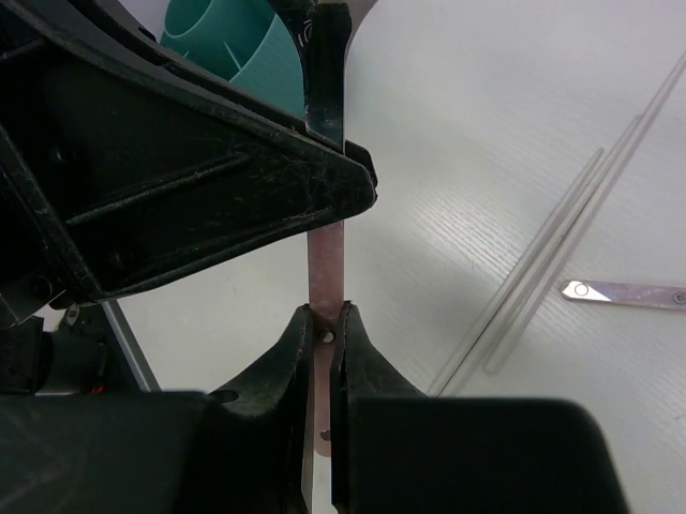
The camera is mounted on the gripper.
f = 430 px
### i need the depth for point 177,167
Roughly 10.4 centimetres.

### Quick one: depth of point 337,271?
Roughly 13.2 centimetres.

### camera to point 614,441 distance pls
Roughly 22.4 centimetres.

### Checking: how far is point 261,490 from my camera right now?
Roughly 5.1 centimetres.

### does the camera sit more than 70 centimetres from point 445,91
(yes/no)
No.

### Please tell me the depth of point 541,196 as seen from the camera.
Roughly 27.2 centimetres.

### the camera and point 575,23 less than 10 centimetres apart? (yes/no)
No.

